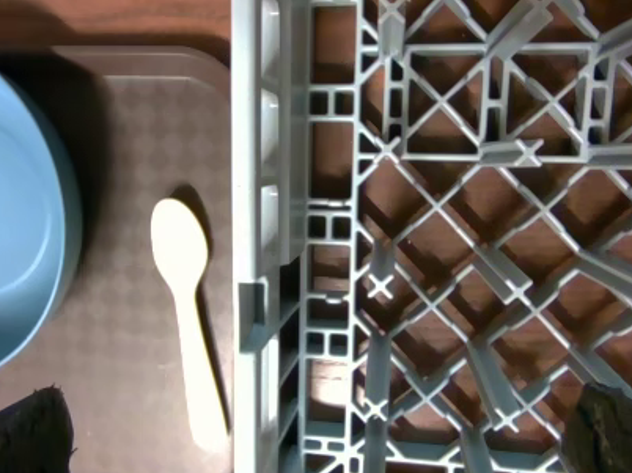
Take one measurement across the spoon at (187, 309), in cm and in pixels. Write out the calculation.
True size ≈ 16.0 cm
Opposite edges: (174, 201), (205, 449)
Apparent size = sqrt((205 - 174)^2 + (449 - 201)^2) = 250 px
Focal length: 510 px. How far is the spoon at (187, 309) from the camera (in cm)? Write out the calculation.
Depth = focal length * true size / apparent size = 510 * 16.0 / 250 = 32.6 cm
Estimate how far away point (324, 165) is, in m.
0.29
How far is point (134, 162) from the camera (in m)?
0.31
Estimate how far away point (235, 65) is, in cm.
19.1
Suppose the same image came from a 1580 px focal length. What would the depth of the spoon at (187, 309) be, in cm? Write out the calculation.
Depth = focal length * true size / apparent size = 1580 * 16.0 / 250 = 101.1 cm
